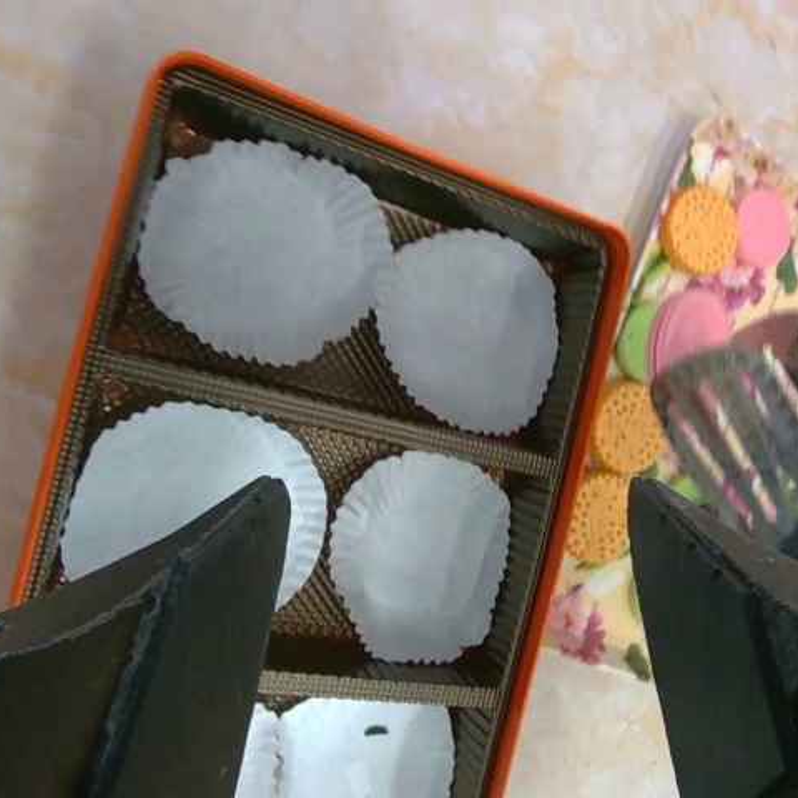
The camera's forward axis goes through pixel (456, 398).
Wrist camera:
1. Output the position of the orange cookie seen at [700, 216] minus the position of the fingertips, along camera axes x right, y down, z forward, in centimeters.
(13.2, -11.7, 23.6)
